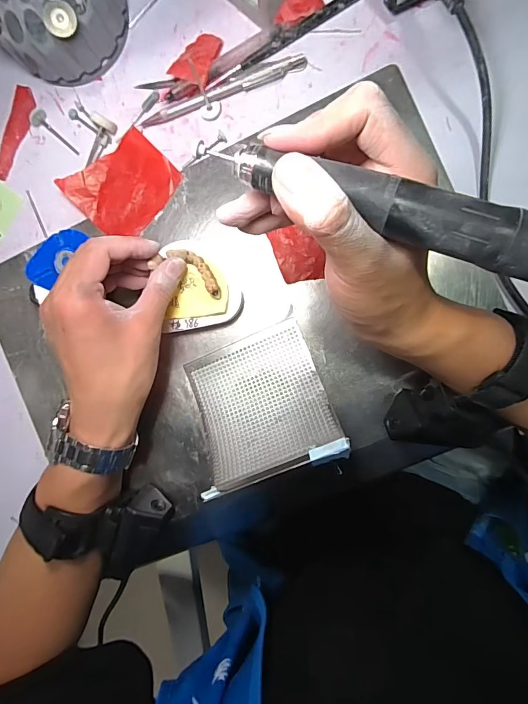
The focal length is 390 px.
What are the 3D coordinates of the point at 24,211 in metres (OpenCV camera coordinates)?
(-0.211, -0.124, 0.347)

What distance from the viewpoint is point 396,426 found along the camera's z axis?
26.9 cm

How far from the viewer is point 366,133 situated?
0.170 metres

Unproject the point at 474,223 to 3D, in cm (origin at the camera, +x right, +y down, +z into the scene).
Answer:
(8.5, -5.2, 15.9)

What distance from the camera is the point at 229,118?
0.322 m

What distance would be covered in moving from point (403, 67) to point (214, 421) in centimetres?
31.2

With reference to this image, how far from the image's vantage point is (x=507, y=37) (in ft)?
0.962

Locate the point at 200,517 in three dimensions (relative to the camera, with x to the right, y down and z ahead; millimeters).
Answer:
(-58, 150, 357)

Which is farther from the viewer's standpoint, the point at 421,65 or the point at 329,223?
the point at 421,65

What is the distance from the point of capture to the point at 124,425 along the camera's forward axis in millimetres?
273

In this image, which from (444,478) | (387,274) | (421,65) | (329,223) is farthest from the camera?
(444,478)

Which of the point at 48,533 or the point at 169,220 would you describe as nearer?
the point at 48,533

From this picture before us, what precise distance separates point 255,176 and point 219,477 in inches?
7.80

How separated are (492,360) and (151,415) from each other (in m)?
0.257

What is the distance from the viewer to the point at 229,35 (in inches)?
12.59

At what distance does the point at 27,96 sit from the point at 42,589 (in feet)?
1.324

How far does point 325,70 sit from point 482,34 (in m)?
0.117

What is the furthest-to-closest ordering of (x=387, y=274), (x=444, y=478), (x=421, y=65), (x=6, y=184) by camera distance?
(x=444, y=478) > (x=6, y=184) > (x=421, y=65) > (x=387, y=274)

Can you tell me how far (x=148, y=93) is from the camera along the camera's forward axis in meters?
0.329

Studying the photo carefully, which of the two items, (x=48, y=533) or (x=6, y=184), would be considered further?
(x=6, y=184)

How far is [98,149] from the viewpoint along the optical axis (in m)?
0.334

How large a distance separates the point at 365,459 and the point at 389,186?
0.746ft

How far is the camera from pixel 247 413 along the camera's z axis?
30.6 cm
